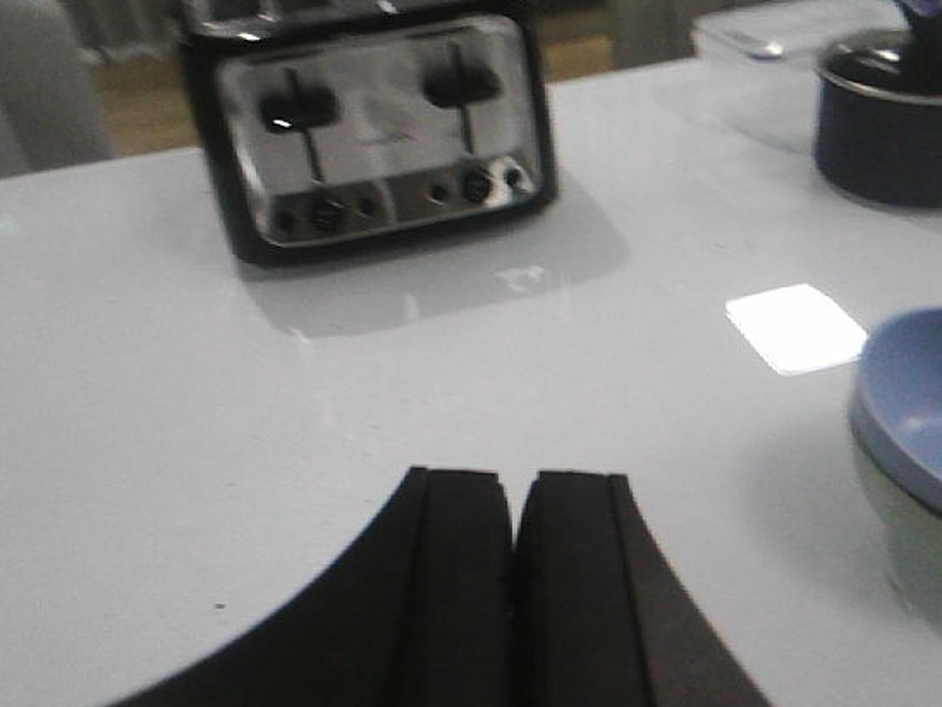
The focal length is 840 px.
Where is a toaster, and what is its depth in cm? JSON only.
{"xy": [365, 112], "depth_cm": 60.0}
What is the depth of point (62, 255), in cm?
71.1
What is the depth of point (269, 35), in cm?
56.6
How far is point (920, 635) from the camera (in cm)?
36.3
